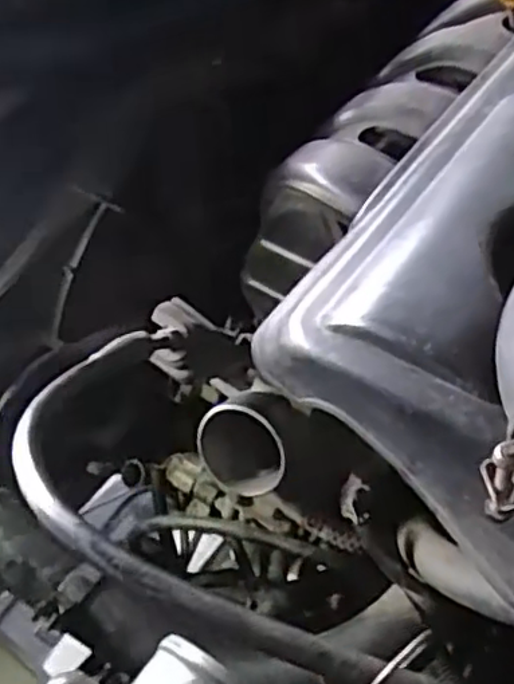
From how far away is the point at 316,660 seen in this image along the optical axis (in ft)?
0.716

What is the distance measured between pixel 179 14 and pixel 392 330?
38.5 cm

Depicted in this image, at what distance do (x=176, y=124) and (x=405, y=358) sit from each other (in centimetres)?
32.6

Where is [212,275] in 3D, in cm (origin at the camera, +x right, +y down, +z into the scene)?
(-4.3, -6.7, 78.1)

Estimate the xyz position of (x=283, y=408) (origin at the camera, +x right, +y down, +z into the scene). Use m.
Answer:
(0.016, 0.039, 0.455)

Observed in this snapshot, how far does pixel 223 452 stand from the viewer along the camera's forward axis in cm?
47.3

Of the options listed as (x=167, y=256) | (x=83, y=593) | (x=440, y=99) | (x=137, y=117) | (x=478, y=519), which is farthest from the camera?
(x=167, y=256)

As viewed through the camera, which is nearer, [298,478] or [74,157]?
[298,478]

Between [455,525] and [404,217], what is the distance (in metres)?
0.167

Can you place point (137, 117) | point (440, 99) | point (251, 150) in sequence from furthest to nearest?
point (251, 150) → point (137, 117) → point (440, 99)

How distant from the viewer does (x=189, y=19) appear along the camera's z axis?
0.622m

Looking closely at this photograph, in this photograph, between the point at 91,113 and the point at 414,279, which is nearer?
the point at 414,279

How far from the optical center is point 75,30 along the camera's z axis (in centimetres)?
59.1

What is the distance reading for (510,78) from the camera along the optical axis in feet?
1.583

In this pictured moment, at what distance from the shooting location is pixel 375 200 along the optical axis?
0.459m

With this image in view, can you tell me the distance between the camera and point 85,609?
450 mm

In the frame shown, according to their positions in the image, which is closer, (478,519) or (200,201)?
(478,519)

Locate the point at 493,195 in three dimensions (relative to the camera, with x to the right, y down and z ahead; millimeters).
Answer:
(126, -79, 400)

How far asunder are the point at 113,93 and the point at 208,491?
307 mm

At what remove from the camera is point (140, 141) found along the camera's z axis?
599mm

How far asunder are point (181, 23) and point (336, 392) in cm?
38.0

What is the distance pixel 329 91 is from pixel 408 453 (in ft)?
1.154

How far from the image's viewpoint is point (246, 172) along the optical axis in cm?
67.2
